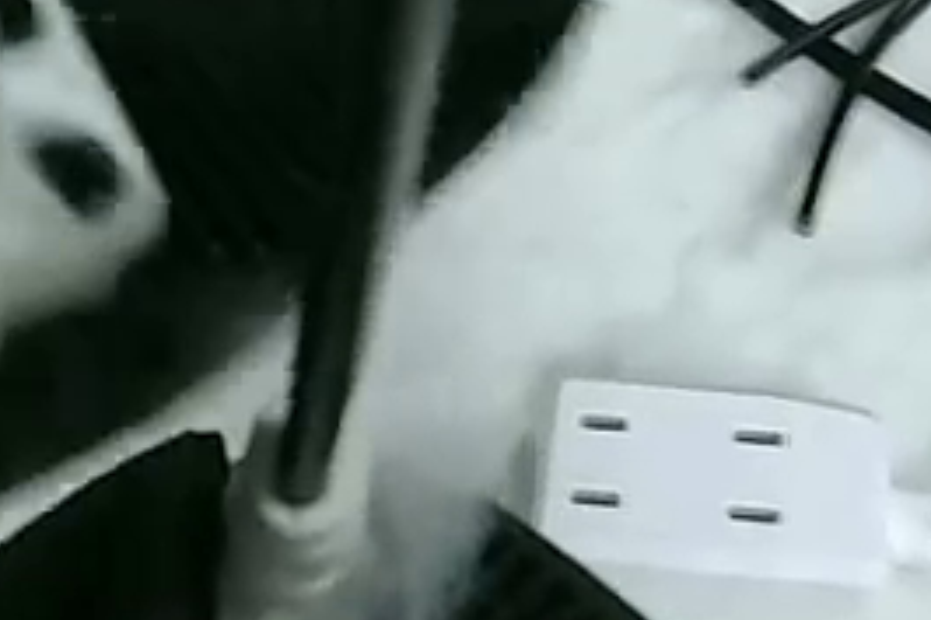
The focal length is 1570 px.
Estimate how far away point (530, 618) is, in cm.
11.8
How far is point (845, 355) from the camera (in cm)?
24.8
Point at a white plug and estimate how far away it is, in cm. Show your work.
Location: (670, 485)
Endpoints: (733, 576), (749, 394)
Span in pixels = √((749 - 733)² + (576 - 394)²) = 183 px
Real span ≈ 2.8 cm
Depth = focal length · real span / span in pixels = 1570 · 2.8 / 183 = 24.0 cm
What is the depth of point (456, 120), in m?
0.119
